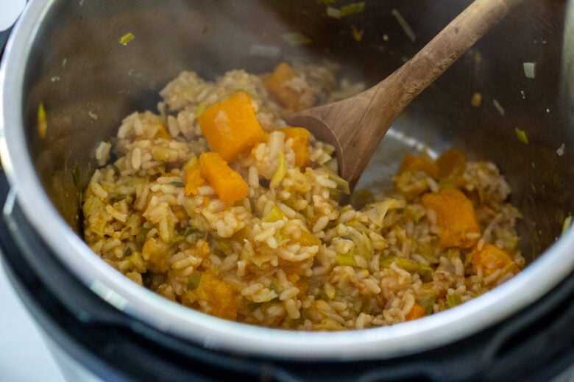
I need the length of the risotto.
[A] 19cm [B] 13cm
[A]

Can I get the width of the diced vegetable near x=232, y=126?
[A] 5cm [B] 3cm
[B]

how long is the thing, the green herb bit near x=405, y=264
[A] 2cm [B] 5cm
[A]

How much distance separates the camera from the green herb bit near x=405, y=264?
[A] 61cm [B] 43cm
[B]

